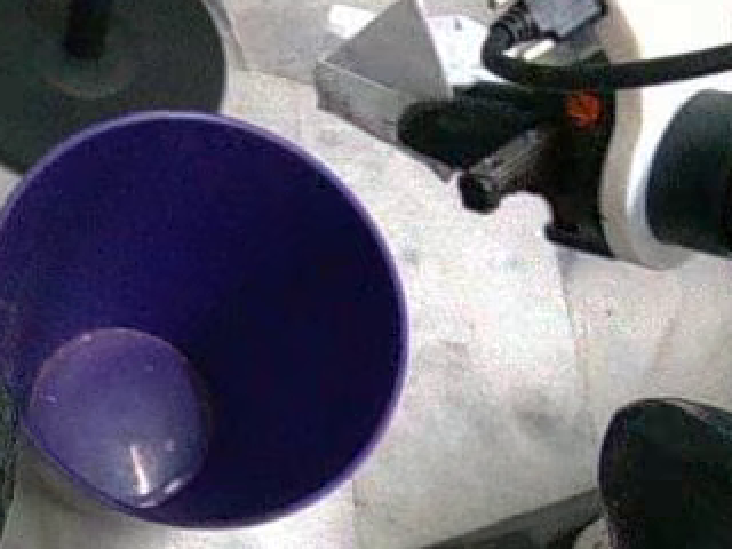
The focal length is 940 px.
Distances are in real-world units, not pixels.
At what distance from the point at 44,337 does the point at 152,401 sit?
0.110 meters

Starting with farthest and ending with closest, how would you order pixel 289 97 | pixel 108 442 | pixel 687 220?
pixel 289 97 → pixel 108 442 → pixel 687 220

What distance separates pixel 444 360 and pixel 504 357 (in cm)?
7.0

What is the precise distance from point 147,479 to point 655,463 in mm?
712

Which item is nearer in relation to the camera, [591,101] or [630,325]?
[591,101]

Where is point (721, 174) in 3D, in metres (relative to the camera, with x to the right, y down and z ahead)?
(0.099, -0.027, 0.280)

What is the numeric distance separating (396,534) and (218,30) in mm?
518

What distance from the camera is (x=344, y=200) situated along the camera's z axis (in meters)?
0.624

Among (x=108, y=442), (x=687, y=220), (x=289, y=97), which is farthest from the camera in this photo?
(x=289, y=97)

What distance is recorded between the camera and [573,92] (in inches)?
11.78

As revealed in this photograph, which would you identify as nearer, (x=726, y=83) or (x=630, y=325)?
(x=726, y=83)

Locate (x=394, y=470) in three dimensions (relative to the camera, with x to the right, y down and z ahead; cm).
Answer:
(2.7, 18.5, 87.3)

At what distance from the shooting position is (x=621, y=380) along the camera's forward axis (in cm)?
103.6

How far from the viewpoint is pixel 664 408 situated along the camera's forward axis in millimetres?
99

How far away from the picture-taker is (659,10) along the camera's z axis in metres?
0.276

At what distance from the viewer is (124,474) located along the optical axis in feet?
2.466

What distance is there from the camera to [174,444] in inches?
30.65

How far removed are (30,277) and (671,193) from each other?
46.0 centimetres

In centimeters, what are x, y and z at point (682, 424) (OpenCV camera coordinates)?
(3.1, 1.5, 9.5)

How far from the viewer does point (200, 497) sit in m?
0.702

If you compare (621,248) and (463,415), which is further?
(463,415)

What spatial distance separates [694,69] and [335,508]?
0.644 m

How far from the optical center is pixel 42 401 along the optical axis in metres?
0.748
